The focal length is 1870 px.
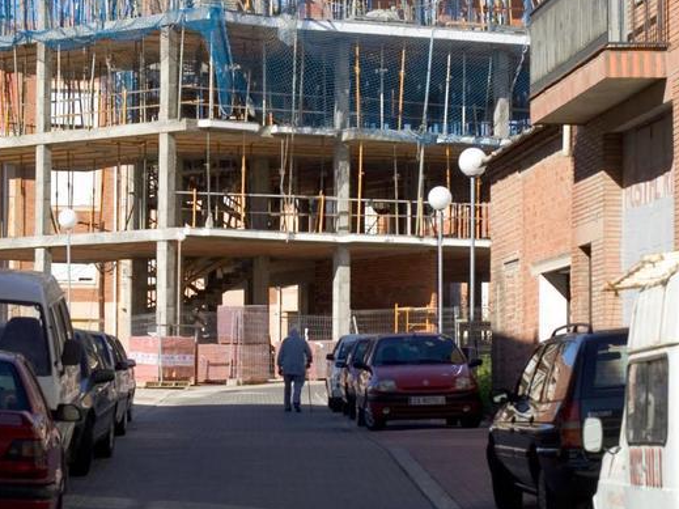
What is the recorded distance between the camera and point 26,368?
13.4 meters

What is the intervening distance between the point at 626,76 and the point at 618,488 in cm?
1326

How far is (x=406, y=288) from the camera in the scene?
217 ft

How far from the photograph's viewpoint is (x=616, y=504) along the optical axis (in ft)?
33.3

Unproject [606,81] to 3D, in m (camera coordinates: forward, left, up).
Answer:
(23.07, -3.25, 2.11)

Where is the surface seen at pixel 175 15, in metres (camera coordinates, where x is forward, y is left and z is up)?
(56.29, 4.94, 7.24)

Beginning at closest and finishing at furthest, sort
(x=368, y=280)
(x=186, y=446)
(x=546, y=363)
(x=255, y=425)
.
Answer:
1. (x=546, y=363)
2. (x=186, y=446)
3. (x=255, y=425)
4. (x=368, y=280)

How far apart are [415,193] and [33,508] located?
5182cm

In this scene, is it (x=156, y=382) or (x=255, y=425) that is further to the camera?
(x=156, y=382)

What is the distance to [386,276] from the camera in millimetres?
66709

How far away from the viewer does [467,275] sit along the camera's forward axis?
68041mm

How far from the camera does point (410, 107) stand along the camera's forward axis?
61.1 metres

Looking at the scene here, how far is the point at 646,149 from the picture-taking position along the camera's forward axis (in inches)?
979

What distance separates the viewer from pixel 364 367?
33289 millimetres

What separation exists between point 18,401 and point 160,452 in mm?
13435

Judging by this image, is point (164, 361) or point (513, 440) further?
point (164, 361)

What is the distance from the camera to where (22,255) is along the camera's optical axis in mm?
61980

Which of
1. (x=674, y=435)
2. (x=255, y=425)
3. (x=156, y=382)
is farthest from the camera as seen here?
(x=156, y=382)

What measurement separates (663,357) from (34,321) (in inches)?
414

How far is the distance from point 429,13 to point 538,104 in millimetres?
33786

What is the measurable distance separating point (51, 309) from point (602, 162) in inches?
385

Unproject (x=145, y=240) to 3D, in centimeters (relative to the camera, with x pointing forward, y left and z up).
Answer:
(5822, 606, 45)

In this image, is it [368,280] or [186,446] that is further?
[368,280]
